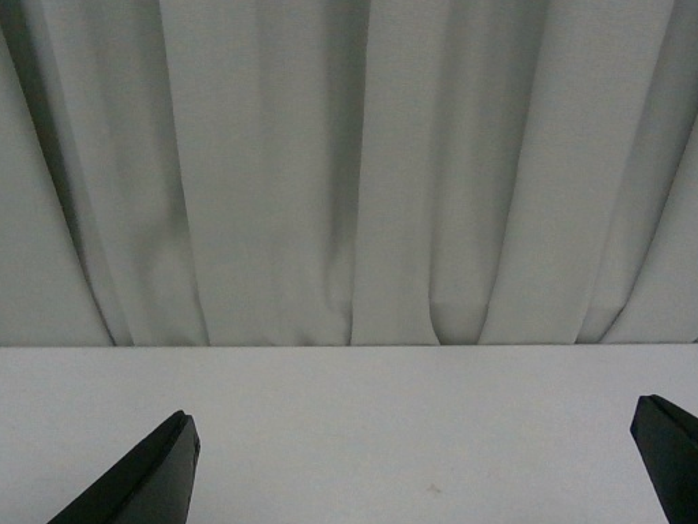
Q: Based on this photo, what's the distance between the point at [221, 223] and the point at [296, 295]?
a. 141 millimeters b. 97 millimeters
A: b. 97 millimeters
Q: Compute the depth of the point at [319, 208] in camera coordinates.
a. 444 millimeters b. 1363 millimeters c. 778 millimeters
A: a. 444 millimeters
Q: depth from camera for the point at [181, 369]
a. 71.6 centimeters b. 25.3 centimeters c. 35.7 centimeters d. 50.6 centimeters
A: d. 50.6 centimeters
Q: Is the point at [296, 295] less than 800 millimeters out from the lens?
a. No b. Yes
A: b. Yes
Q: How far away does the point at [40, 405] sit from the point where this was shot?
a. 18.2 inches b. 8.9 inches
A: a. 18.2 inches
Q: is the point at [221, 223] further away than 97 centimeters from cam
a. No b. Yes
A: a. No
